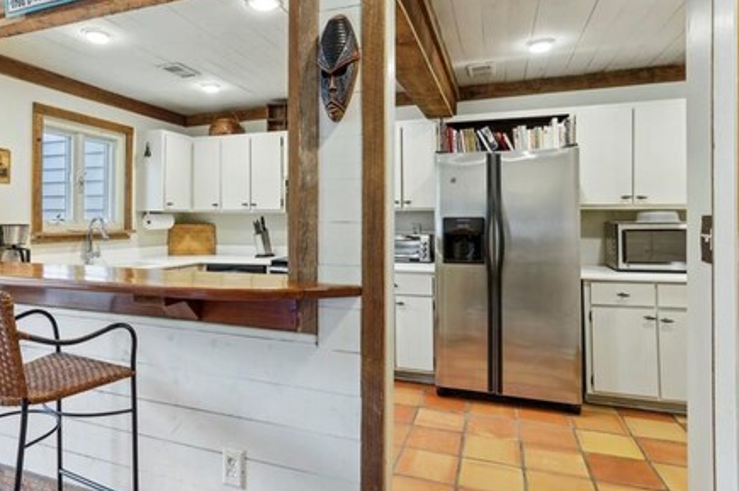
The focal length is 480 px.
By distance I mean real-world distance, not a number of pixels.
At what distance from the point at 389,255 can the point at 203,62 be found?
2.39 m

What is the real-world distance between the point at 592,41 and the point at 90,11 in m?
2.99

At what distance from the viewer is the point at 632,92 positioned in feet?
13.2

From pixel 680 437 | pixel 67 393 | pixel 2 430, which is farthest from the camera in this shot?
pixel 680 437

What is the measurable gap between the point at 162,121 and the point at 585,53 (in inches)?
143

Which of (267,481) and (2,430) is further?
(2,430)

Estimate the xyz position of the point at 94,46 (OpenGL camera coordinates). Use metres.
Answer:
(-1.75, 1.27, -2.80)

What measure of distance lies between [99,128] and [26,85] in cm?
74

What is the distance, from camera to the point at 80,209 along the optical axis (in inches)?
148

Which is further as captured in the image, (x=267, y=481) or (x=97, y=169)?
(x=97, y=169)

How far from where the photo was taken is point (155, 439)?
1807 millimetres

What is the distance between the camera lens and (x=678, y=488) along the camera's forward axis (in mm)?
2564

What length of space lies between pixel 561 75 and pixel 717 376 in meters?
3.13

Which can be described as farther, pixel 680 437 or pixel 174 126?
pixel 174 126

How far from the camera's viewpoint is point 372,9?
1.51m

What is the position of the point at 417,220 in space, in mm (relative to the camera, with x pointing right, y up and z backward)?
(388, 235, -4353)

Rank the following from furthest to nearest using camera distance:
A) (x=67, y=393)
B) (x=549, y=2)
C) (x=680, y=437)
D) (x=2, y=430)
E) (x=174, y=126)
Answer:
(x=174, y=126), (x=680, y=437), (x=549, y=2), (x=2, y=430), (x=67, y=393)

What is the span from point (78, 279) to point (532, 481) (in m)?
2.26

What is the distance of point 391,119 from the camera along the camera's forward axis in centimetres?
157

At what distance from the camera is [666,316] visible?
3.39 meters

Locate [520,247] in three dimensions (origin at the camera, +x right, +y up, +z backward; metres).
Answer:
(0.99, 0.00, -3.46)

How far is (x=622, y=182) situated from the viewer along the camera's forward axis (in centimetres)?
372

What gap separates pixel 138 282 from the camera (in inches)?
58.5
